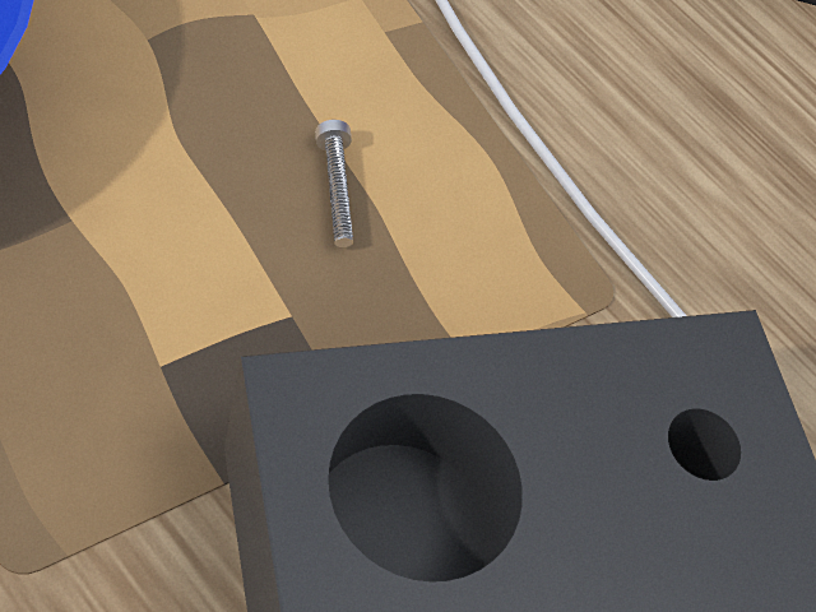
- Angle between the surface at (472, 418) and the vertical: 1 degree
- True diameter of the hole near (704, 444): 0.7 inches
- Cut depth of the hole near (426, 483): 1.2 inches
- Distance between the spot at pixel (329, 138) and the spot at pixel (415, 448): 4.5 inches
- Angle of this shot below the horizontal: 57 degrees
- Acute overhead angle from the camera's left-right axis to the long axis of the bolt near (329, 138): 84 degrees
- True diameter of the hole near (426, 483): 1.8 inches
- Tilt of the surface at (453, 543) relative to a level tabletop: 0 degrees
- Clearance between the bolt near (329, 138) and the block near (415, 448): 2.4 inches
